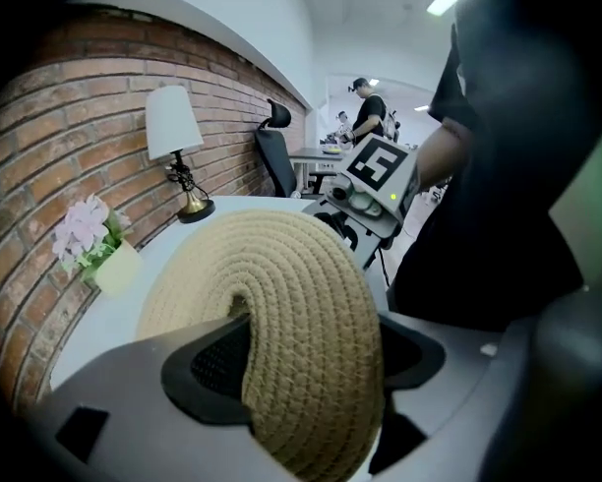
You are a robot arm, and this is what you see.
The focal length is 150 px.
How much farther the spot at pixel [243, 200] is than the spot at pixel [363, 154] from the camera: 14.4 inches.
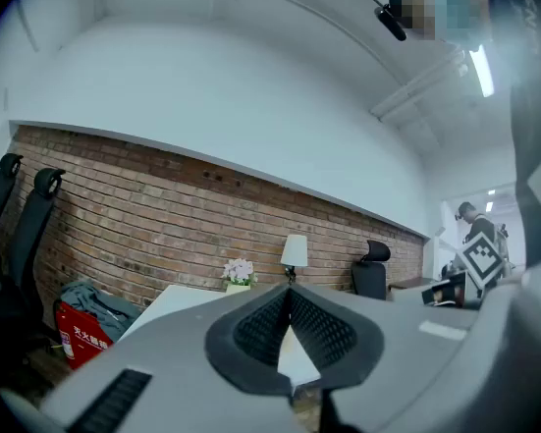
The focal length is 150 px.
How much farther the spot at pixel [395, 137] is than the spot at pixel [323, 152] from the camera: 20.8 inches.
